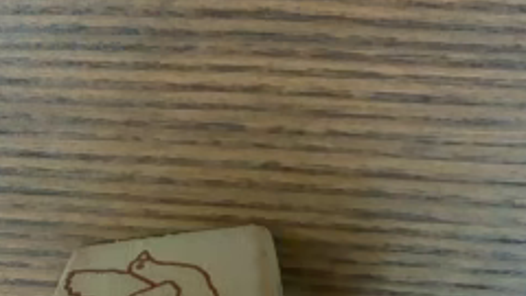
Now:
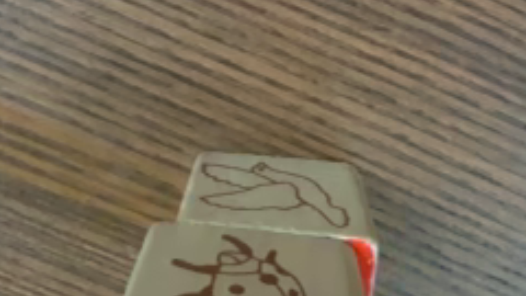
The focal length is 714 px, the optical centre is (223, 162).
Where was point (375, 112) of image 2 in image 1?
[228, 147]
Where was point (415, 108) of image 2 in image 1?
[273, 126]
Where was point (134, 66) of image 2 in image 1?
out of view
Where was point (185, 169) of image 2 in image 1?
[46, 283]
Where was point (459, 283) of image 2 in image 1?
out of view
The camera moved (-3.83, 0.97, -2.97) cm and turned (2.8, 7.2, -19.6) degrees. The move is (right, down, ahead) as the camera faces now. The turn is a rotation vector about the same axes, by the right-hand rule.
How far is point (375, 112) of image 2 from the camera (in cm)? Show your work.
Match in image 1: (228, 147)
Lens distortion: small
Corrected for the turn = (228, 147) rotated by (-2.8, -7.2, 19.6) degrees = (138, 169)
Disparity in x = 138 - 375 = -237 px
Pixels from centre = 138 - 223 = -85 px
Depth = (focal length * move right - pixels from centre * move ahead) / disparity = (714 * (-3.83) - (-85) * (-2.97)) / (-237) = (-2734.62 - 252.45) / (-237) = -2987.07 / (-237) = 12.6 cm
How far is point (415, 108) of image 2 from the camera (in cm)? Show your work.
Match in image 1: (273, 126)
Lens distortion: small
Corrected for the turn = (273, 126) rotated by (-2.8, -7.2, 19.6) degrees = (188, 164)
Disparity in x = 188 - 415 = -227 px
Pixels from centre = 188 - 223 = -35 px
Depth = (focal length * move right - pixels from centre * move ahead) / disparity = (714 * (-3.83) - (-35) * (-2.97)) / (-227) = (-2734.62 - 103.95) / (-227) = -2838.57 / (-227) = 12.5 cm
